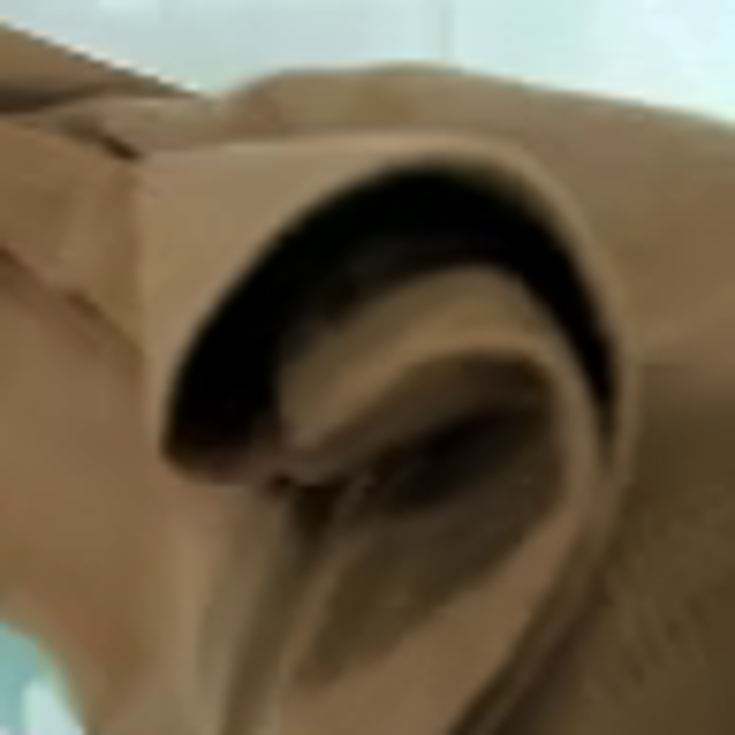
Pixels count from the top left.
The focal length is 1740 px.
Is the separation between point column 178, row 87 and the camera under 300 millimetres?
no
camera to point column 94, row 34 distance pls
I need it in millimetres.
473
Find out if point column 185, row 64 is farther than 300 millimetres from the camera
yes
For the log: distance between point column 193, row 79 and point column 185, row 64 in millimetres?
5
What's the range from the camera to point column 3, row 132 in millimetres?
454
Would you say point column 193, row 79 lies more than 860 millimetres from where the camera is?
no
